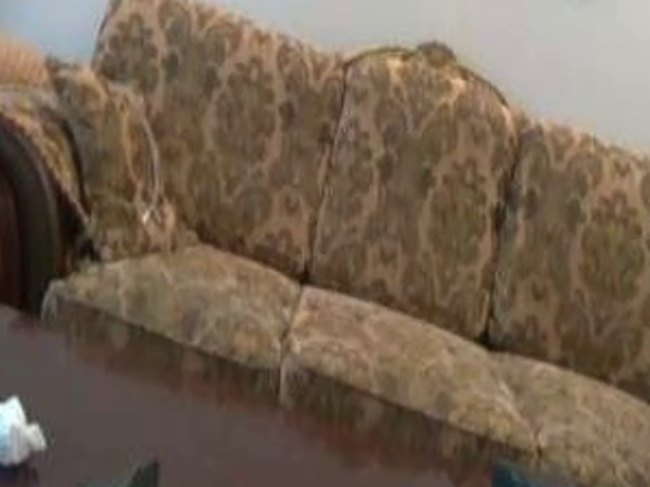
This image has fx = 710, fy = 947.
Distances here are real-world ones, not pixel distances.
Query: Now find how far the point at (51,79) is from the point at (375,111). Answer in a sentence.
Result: They're about 90 centimetres apart.
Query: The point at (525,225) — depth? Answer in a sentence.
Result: It's about 205 centimetres away.
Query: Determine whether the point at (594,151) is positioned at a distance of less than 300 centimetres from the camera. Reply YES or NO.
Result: YES
